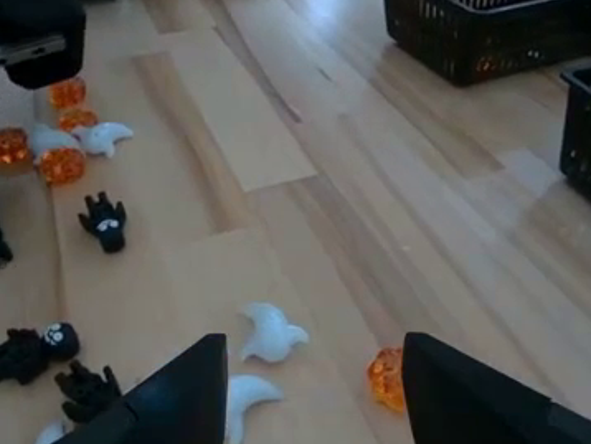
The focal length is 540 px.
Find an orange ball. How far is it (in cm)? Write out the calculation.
Pixel: (383, 370)
Edge pixels: (383, 349), (387, 406)
Apparent span = √((387 - 383)² + (406 - 349)²) = 57 px
Real span ≈ 2.1 cm
Distance from the camera = focal length · real span / apparent span = 540 · 2.1 / 57 = 19.9 cm
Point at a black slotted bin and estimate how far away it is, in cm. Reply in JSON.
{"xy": [491, 20], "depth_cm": 31.2}
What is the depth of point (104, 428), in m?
0.07
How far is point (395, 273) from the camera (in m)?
0.23
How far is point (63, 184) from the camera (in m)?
0.28
